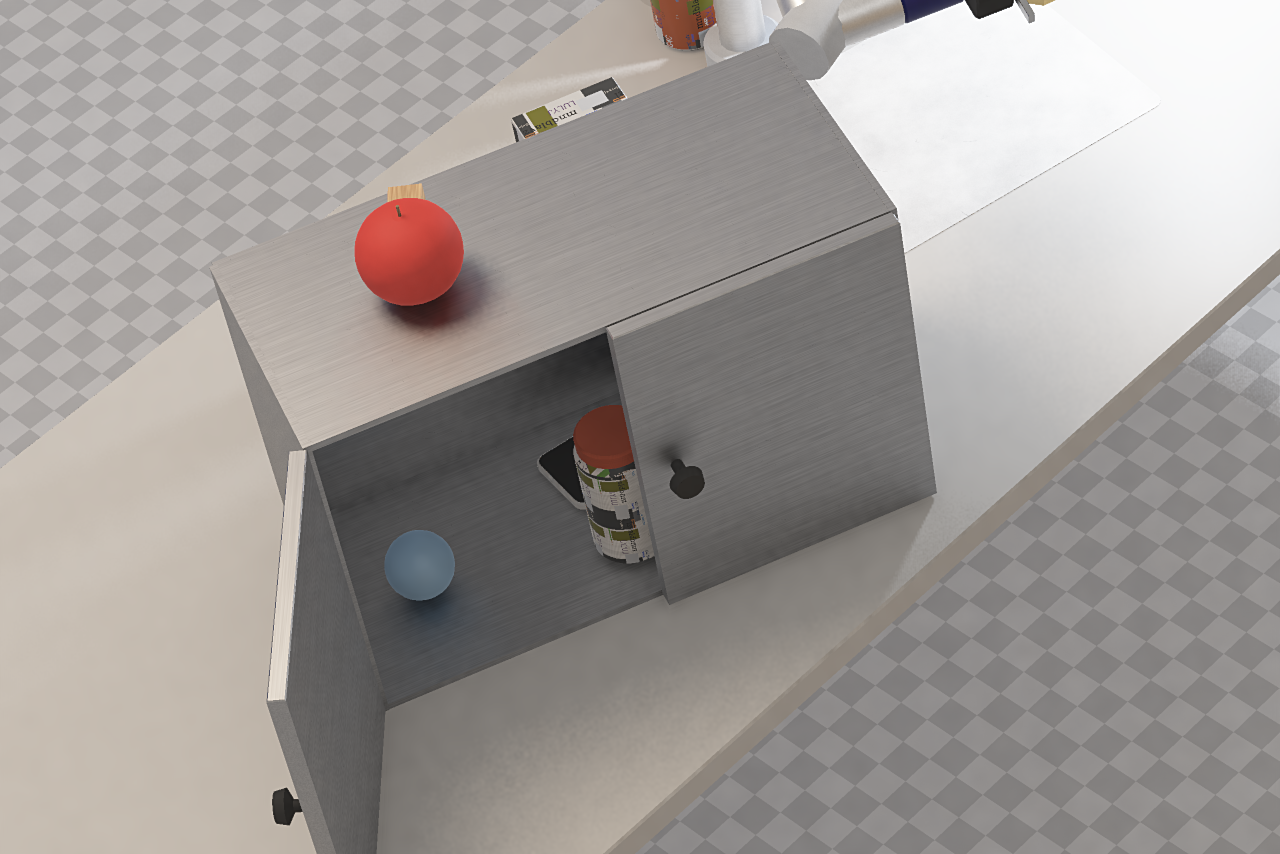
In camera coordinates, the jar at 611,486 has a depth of 11 feet.
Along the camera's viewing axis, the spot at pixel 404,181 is 12 feet out.
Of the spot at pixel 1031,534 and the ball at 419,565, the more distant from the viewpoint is the spot at pixel 1031,534.
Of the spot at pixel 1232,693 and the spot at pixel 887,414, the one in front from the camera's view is the spot at pixel 887,414.
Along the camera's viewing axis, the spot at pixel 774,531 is 11 feet out.
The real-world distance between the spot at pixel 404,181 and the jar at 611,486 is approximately 2 feet.
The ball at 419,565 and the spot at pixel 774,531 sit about 1 foot from each other.
